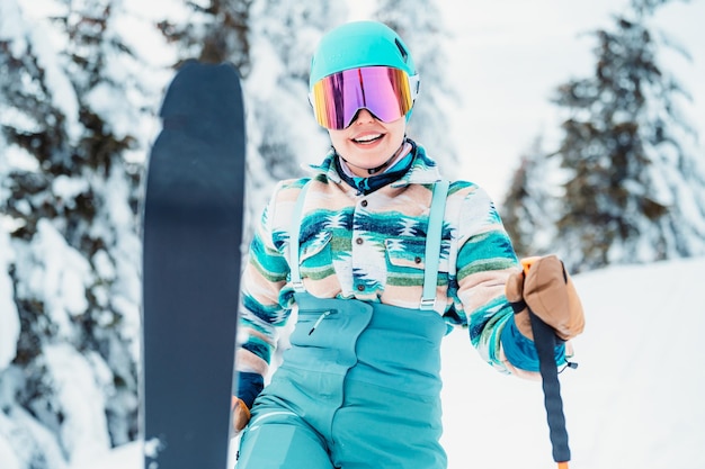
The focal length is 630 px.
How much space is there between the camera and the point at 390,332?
1889 mm

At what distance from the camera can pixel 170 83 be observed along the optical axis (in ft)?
5.48

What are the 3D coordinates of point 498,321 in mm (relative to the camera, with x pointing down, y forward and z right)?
(235, 1701, 396)

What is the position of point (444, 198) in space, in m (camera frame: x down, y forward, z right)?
(-0.11, 1.96, 0.29)

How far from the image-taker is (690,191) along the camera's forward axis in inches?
595

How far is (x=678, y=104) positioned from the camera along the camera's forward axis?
1497cm

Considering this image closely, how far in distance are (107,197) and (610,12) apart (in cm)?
1261

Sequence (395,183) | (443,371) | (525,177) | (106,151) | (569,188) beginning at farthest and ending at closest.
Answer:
(525,177) → (569,188) → (106,151) → (443,371) → (395,183)

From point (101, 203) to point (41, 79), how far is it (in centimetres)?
181

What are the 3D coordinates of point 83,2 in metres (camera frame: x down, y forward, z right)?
(-2.66, 7.18, -3.08)

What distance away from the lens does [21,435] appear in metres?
5.76

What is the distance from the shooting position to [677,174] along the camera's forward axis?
49.0 feet

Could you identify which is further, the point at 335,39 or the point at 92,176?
the point at 92,176

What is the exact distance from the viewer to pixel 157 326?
160 centimetres

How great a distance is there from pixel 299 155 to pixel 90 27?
124 inches

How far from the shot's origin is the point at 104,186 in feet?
24.2

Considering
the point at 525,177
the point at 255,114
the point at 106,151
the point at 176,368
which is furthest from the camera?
the point at 525,177

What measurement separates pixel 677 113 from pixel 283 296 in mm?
15389

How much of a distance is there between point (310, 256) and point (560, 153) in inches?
569

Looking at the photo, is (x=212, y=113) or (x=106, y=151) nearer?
(x=212, y=113)

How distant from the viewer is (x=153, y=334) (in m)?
1.59

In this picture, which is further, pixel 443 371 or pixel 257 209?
pixel 257 209

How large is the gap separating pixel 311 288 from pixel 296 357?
22 centimetres
